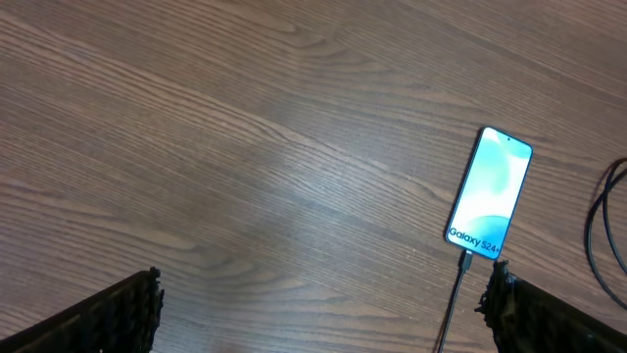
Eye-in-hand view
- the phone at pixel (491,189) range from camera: 16 inches.
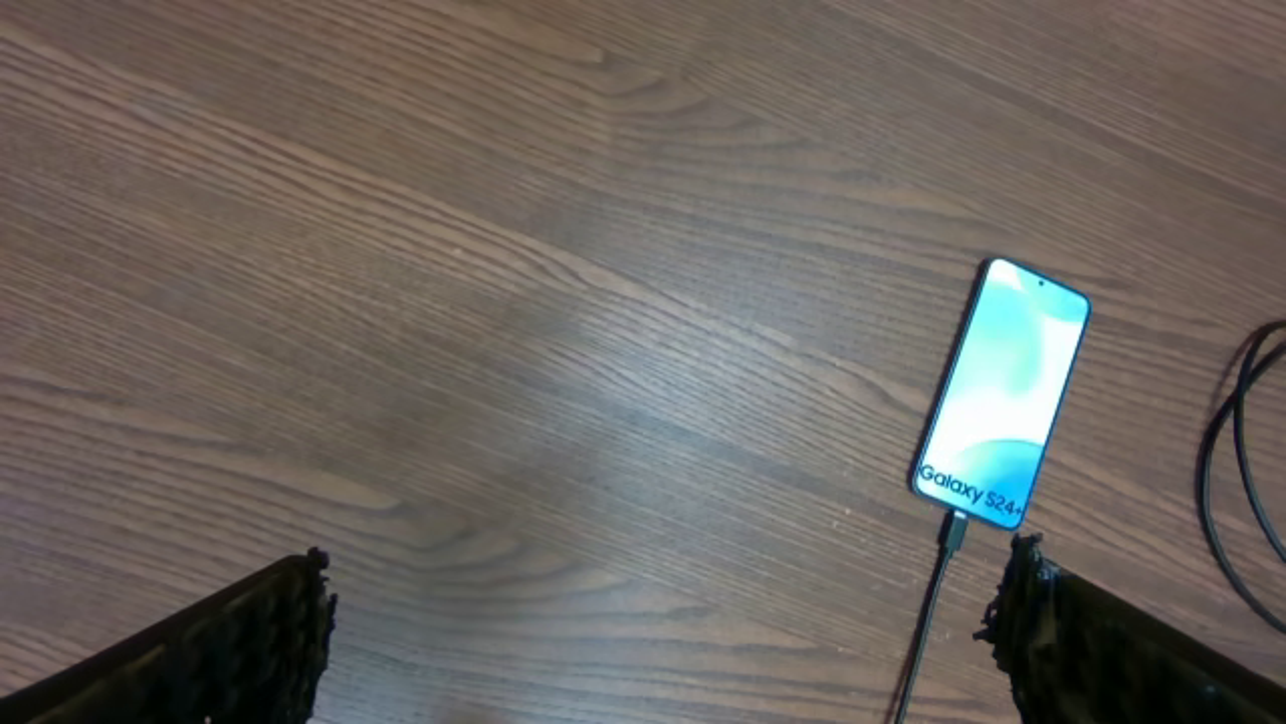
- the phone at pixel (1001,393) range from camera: 16 inches.
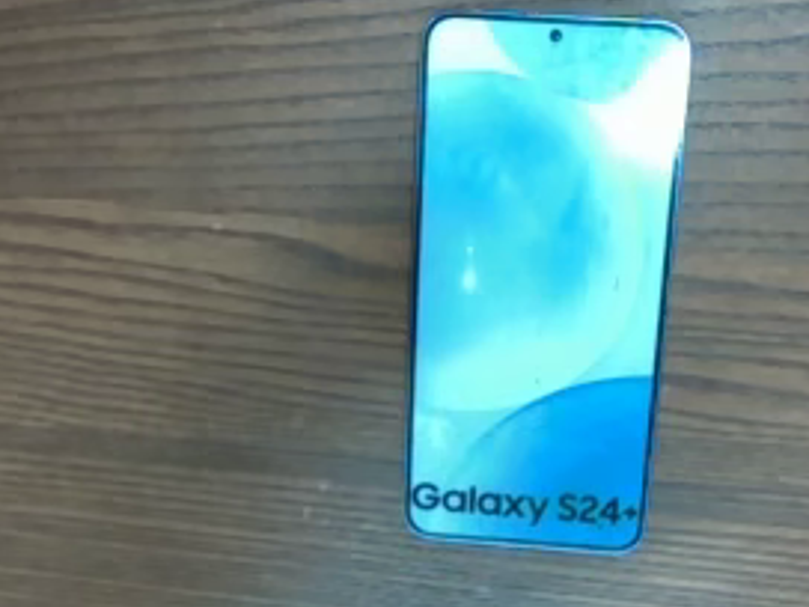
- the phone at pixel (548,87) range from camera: 11 inches.
